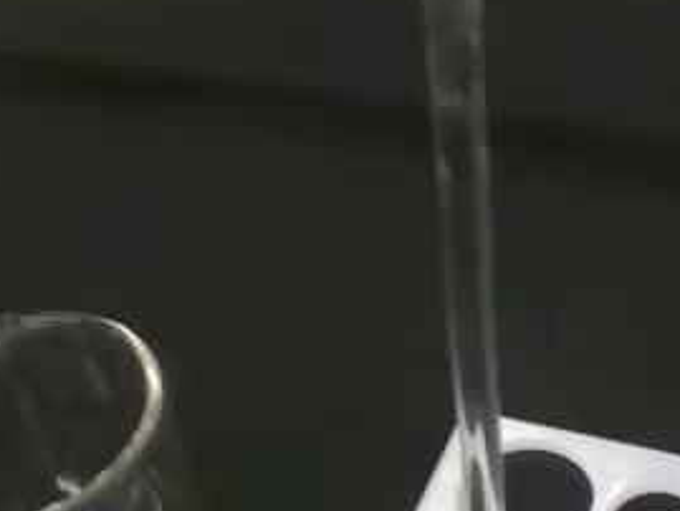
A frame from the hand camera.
**Is the spot at pixel x=527, y=279 or is the spot at pixel x=572, y=484 the farther one from the camera?**
The spot at pixel x=527, y=279.

**Is the spot at pixel x=337, y=486 or is the spot at pixel x=522, y=11 the farther one from the camera?**
The spot at pixel x=522, y=11.

**Give the depth of the spot at pixel x=570, y=145 relative to the camera.**
56.0 centimeters.

**Find the distance between the spot at pixel x=522, y=11 and the spot at pixel x=527, y=279.**
15.0 centimeters.

**How far away does the spot at pixel x=157, y=277 sit from the point where this was shot?**
54.5 centimeters.

**Quick one: depth of the spot at pixel x=44, y=284?**
55.1 centimeters.

**need distance the spot at pixel x=337, y=486 to the spot at pixel x=570, y=145**
16.8 centimeters.

